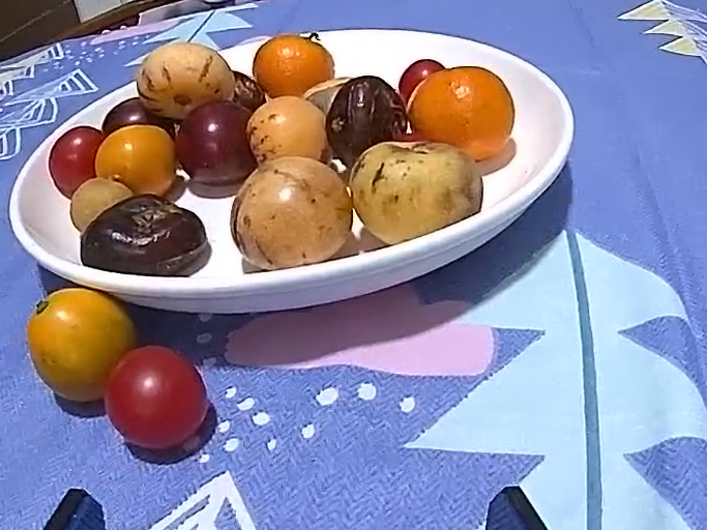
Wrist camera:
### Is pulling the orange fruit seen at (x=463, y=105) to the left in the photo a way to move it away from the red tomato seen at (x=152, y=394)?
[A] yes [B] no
B

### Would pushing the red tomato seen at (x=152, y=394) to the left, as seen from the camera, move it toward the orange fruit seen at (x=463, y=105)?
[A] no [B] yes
A

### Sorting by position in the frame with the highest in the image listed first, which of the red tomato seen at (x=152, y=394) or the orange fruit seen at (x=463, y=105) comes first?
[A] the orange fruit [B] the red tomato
A

